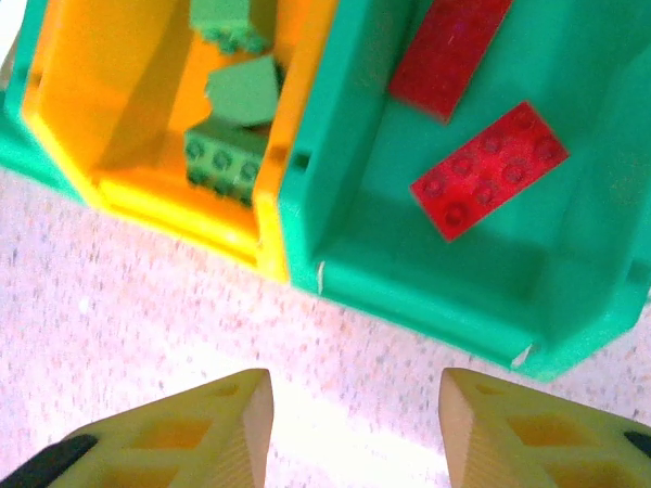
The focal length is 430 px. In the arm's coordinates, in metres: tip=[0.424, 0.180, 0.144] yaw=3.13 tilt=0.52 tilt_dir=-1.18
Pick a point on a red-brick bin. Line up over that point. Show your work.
Red-brick bin: at (434, 282)
Where the gripper would land: (401, 313)
Gap right in the picture ≈ 0.015 m
Gap up in the picture ≈ 0.013 m
Picture right, in the arm's axes = (cos(yaw), sin(yaw)) = (cos(3.13), sin(3.13)) = (-1.000, 0.012)
Picture up, in the arm's axes = (-sin(yaw), cos(yaw)) = (-0.012, -1.000)
Move = gap right · picture right + gap up · picture up = 0.015 · (-1.000, 0.012) + 0.013 · (-0.012, -1.000) = (-0.015, -0.013) m
New position = tip + move = (0.424, 0.180) + (-0.015, -0.013) = (0.409, 0.167) m
Length of the move = √((-0.015)² + (-0.013)²) = 0.01985 m
Lined up before moving (within 0.02 m)? 0.01985 < 0.02, so yes
